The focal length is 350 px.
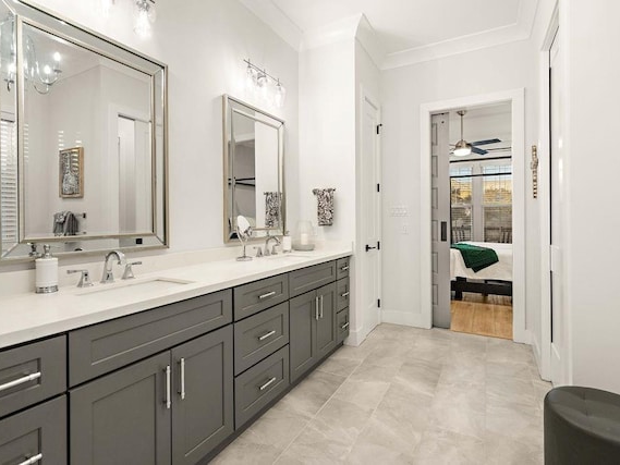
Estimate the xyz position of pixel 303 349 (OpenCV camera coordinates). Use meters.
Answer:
(-0.05, 0.81, 2.44)

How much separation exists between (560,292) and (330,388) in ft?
5.15

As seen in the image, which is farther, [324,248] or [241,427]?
[324,248]

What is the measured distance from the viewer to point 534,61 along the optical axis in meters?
3.09

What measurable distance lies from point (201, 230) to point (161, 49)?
1.11 m

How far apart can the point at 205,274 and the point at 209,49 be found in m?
1.59

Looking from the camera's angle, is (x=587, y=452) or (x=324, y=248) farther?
(x=324, y=248)

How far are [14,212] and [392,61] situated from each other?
3.70 metres

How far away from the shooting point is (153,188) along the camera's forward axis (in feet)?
6.61

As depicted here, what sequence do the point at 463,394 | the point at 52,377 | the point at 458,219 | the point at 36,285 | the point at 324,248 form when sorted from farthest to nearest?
the point at 458,219, the point at 324,248, the point at 463,394, the point at 36,285, the point at 52,377

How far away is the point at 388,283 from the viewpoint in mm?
3945

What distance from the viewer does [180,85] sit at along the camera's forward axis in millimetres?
2199

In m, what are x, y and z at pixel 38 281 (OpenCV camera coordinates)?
(-1.12, 0.20, 1.45)

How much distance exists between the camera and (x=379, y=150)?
12.7ft

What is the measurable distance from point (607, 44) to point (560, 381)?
1.95m

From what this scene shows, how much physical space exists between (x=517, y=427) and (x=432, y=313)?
186 cm

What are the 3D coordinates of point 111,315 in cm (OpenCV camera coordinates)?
(-67, 28, 118)

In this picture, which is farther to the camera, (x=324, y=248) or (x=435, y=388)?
(x=324, y=248)

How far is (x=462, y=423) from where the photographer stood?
2030mm

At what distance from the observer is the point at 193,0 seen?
7.50 feet

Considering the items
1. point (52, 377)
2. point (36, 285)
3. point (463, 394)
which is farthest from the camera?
point (463, 394)

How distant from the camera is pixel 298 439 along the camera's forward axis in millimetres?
1871

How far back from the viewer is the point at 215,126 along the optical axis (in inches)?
96.9
